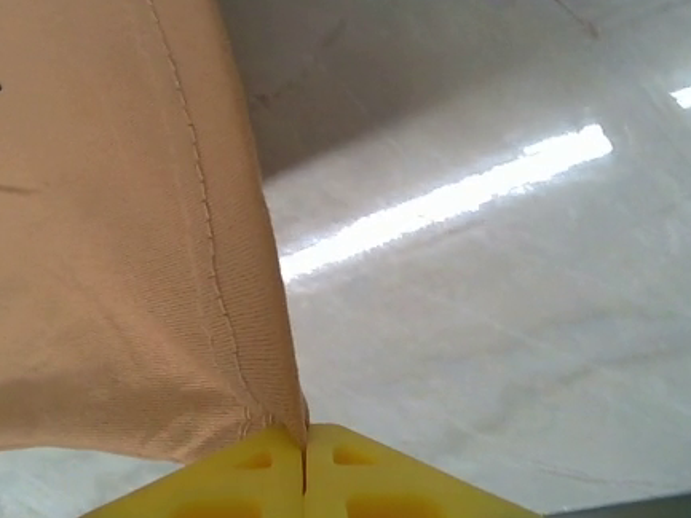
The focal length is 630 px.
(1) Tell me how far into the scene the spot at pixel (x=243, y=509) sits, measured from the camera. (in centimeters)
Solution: 7.2
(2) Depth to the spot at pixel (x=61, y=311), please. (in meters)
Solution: 0.161
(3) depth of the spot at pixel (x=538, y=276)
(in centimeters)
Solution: 14.3
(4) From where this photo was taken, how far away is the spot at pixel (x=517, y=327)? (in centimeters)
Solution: 15.2
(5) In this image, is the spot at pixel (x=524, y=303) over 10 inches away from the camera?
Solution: Nope
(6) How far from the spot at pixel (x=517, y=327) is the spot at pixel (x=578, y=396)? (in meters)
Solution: 0.025
